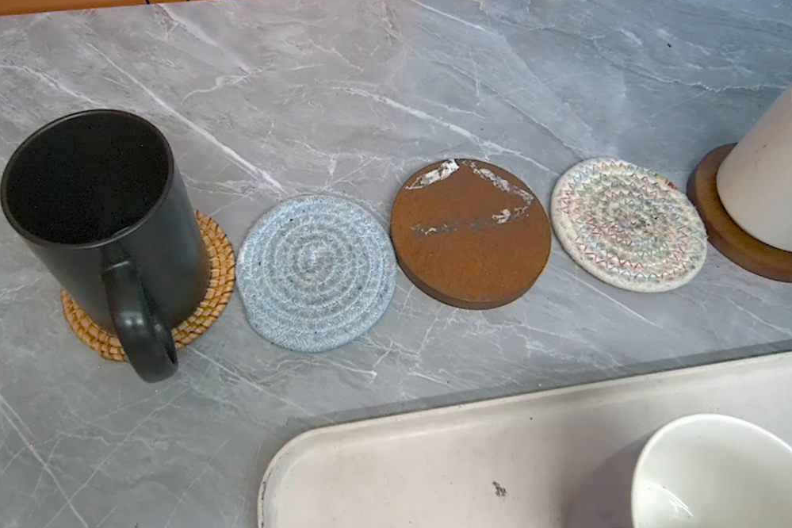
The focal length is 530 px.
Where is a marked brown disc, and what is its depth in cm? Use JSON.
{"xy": [469, 227], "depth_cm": 36.2}
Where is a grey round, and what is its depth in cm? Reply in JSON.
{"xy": [316, 270], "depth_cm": 34.8}
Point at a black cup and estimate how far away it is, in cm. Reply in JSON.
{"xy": [94, 194], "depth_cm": 31.4}
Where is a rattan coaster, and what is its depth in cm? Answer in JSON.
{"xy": [221, 254], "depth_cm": 35.3}
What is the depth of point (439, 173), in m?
0.38
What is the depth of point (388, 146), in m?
0.41
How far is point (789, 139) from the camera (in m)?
0.32
